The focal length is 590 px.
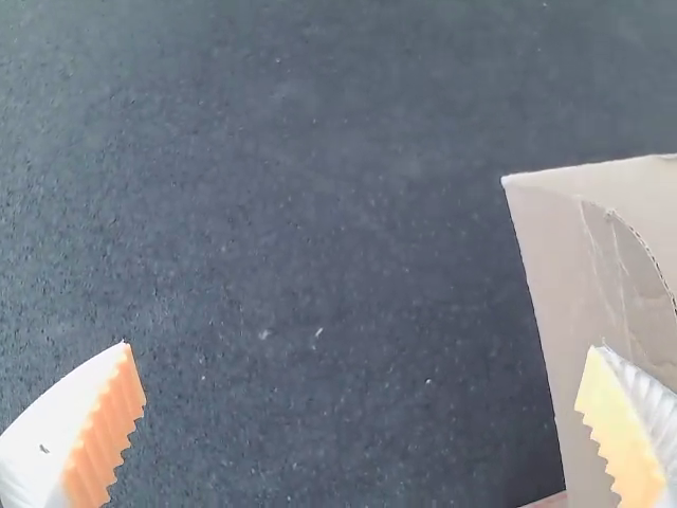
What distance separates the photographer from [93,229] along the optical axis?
27.7 centimetres

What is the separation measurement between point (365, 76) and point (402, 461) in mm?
210

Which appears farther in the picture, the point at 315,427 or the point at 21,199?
the point at 21,199

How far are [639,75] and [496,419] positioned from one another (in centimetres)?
25.8

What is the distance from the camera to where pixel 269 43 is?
32.4cm

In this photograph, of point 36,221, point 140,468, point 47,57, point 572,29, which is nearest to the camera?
point 140,468

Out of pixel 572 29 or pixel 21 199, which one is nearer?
pixel 21 199

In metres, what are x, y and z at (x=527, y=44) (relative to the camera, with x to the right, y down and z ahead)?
(0.106, -0.143, 0.343)

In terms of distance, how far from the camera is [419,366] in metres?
0.270

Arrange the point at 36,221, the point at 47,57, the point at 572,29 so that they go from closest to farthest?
the point at 36,221 → the point at 47,57 → the point at 572,29

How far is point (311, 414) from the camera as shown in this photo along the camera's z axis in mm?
258

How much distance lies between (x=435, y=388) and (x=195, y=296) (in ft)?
0.401

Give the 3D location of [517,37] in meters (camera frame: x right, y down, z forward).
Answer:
(0.100, -0.149, 0.345)

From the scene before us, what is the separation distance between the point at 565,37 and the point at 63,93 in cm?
33.2

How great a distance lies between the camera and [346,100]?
31.5 cm

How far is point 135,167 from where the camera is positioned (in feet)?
0.952

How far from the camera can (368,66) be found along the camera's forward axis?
0.324m

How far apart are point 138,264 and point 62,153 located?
89 mm

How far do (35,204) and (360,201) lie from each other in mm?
184

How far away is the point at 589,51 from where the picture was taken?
0.349 meters

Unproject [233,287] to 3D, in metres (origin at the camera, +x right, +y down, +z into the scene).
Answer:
(-0.063, 0.011, 0.274)

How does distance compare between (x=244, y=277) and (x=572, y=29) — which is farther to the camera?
(x=572, y=29)

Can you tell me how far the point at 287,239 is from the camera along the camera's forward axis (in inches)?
11.21
